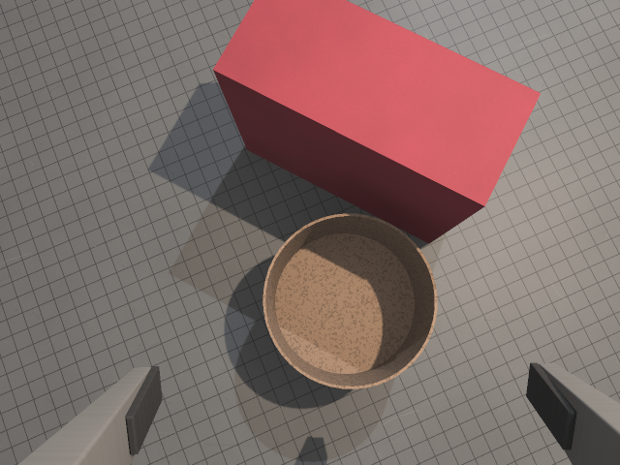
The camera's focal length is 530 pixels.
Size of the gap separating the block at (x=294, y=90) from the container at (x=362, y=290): 0.5 inches
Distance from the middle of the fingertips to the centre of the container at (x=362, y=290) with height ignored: 1.1 inches
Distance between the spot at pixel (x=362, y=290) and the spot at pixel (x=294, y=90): 5.0 inches
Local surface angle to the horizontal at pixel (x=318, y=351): 0 degrees
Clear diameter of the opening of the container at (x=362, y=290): 3.1 inches
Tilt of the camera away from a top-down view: 9 degrees
